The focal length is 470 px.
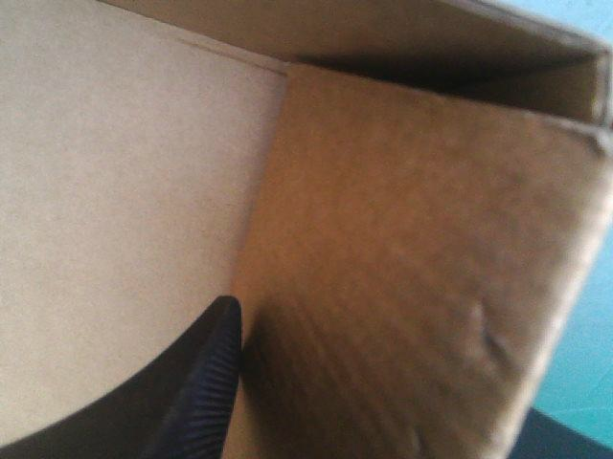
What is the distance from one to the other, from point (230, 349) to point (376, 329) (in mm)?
39

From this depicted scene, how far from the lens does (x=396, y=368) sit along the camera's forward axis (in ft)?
0.243

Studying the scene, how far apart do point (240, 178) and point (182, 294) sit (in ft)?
0.152

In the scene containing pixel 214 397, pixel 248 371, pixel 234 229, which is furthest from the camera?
pixel 234 229

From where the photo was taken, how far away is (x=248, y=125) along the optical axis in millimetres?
151

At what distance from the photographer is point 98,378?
17.3cm

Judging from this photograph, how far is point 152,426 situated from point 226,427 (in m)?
0.045

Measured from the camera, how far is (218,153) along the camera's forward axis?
153mm

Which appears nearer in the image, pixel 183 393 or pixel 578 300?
pixel 183 393

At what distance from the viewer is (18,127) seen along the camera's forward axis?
0.505 feet

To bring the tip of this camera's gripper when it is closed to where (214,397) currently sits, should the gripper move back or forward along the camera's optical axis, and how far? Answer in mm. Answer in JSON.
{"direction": "back", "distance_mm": 30}

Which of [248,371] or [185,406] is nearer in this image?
[185,406]

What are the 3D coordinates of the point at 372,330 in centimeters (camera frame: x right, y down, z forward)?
(1.2, 2.2, 8.3)

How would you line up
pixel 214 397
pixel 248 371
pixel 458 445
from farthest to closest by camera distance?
pixel 248 371 → pixel 214 397 → pixel 458 445

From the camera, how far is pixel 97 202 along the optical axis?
0.159 m

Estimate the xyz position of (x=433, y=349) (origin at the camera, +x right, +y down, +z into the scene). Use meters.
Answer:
(0.019, 0.021, 0.070)

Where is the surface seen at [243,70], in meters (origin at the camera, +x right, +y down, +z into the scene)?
(-0.019, -0.042, 0.147)

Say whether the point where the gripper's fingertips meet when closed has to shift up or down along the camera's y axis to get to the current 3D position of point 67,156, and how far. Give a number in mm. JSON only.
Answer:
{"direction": "up", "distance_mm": 49}

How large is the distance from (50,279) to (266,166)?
0.283 ft

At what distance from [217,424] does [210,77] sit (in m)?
0.099

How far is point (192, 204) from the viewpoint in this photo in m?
0.158

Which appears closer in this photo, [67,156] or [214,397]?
[214,397]

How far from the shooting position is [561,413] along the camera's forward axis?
171 mm

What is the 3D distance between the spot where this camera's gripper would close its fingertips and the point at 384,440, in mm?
51

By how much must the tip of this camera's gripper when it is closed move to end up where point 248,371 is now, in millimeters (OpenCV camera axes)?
(-16, 11, 2)

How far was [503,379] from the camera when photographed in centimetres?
6.0

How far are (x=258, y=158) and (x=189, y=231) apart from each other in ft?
0.114
